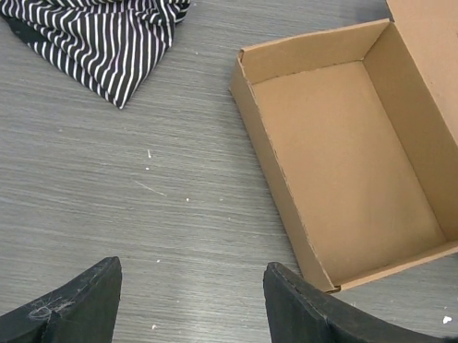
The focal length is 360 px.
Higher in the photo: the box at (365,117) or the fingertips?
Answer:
The box at (365,117).
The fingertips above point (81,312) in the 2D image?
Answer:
Yes.
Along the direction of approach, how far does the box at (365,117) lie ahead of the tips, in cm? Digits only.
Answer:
29.5
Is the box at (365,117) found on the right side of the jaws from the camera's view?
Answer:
Yes.
